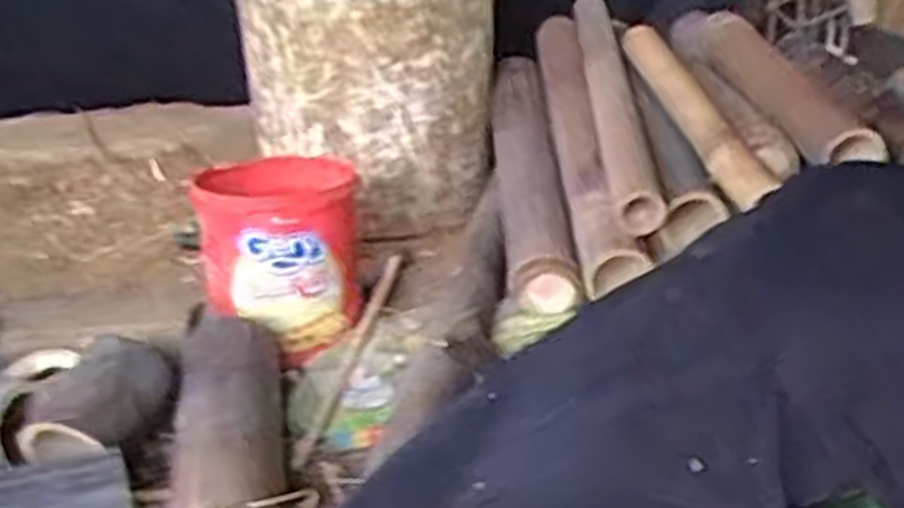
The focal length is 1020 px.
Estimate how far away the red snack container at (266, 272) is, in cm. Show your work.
Opposite edges: (291, 155), (291, 364)
True size ≈ 18.8 cm
Size in pixels = 364 - 155 = 209 px
Depth = focal length · true size / size in pixels = 1020 · 18.8 / 209 = 91.8 cm
